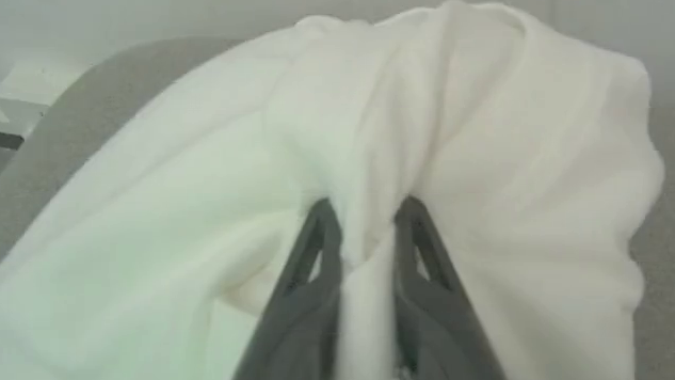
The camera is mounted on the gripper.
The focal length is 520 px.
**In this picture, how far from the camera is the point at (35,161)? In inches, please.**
11.8 inches

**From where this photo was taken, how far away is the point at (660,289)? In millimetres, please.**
224 millimetres

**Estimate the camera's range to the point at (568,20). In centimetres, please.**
39.2 centimetres

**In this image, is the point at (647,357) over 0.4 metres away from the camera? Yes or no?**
no

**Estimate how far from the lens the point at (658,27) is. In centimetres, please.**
37.3 centimetres

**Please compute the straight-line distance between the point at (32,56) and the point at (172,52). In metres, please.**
0.414 metres

